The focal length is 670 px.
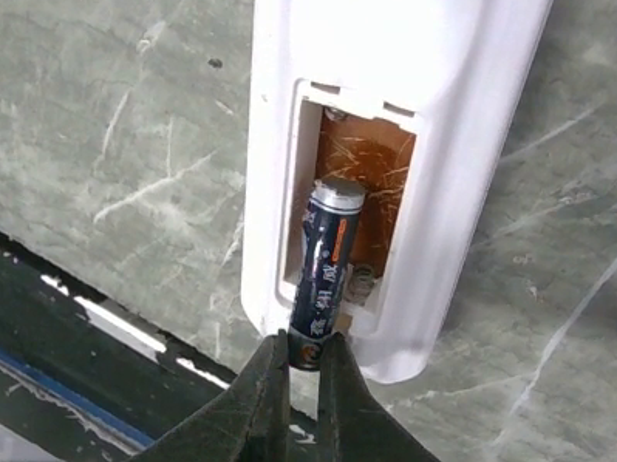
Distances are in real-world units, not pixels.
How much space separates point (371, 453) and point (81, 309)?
0.557 ft

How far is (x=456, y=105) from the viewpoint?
0.11m

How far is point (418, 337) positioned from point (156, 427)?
0.14 meters

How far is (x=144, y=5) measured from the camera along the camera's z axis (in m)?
0.15

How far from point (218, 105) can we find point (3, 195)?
9.3 cm

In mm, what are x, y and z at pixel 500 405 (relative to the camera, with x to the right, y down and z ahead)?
(51, 47, 175)

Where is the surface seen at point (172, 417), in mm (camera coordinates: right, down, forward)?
(-50, 69, 246)

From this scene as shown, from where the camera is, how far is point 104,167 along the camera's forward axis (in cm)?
18.4

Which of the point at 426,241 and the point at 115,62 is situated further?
the point at 115,62

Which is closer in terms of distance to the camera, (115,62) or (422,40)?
(422,40)

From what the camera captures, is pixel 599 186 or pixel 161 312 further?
pixel 161 312

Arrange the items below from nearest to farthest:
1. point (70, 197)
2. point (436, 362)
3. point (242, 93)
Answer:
point (242, 93)
point (436, 362)
point (70, 197)

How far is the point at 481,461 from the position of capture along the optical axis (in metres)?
0.19

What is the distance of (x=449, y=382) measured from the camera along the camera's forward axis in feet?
0.58

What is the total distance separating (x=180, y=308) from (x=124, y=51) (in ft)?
0.27

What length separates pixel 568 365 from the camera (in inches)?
6.22

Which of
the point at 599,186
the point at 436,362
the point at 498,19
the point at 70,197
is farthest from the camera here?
the point at 70,197

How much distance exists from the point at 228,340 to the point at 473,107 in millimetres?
121

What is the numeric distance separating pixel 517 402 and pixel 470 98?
95 millimetres

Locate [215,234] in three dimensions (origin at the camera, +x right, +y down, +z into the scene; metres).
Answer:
(-0.025, 0.001, 0.181)

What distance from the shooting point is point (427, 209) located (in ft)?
0.41

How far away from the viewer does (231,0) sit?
139mm

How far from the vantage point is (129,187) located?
185 mm
